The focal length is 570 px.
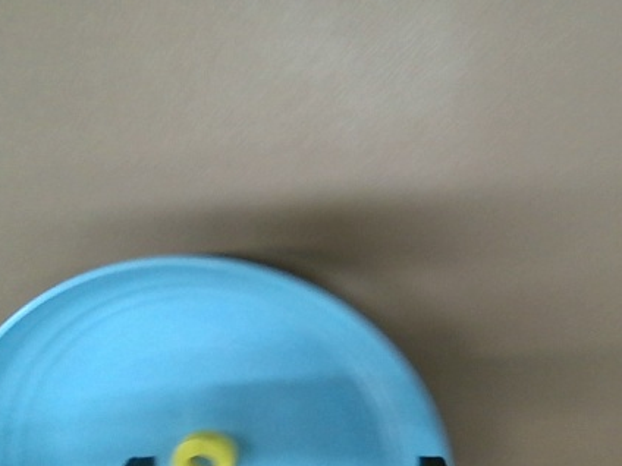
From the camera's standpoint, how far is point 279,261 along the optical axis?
224mm

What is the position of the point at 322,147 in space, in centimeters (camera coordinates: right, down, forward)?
(0.4, -3.2, 21.8)

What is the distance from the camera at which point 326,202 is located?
221 millimetres

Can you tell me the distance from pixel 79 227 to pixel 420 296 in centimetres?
13.7

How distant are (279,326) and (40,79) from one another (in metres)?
0.130

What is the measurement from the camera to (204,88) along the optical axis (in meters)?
0.216

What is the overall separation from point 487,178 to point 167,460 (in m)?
0.173

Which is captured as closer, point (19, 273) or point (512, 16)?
point (512, 16)

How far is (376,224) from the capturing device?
0.221 metres

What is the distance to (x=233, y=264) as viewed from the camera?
19.9cm

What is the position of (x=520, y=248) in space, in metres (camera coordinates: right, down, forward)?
(0.082, 0.006, 0.220)

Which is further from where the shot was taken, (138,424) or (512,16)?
(138,424)

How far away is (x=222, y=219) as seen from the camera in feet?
0.731

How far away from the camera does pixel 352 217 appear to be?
0.725 ft

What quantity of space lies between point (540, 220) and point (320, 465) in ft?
0.434

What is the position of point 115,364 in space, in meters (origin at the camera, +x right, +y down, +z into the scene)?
(-0.078, 0.053, 0.226)

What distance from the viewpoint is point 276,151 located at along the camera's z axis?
0.219 m

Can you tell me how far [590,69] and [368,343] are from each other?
13.0cm

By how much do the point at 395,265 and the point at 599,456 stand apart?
0.396ft

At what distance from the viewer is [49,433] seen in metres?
0.229
